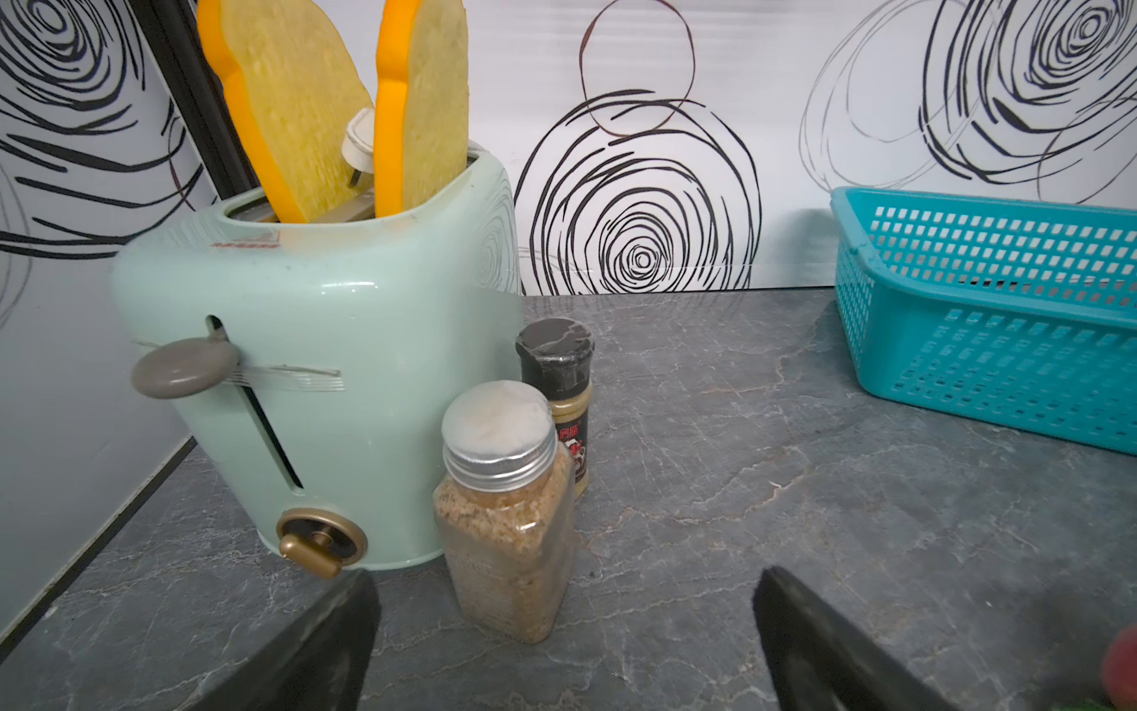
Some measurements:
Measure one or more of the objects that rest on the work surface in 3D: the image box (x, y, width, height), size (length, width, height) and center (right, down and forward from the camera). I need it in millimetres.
1. square glass spice jar: [434, 381, 142, 262], [46, 44, 116], [-23, 74, 174] mm

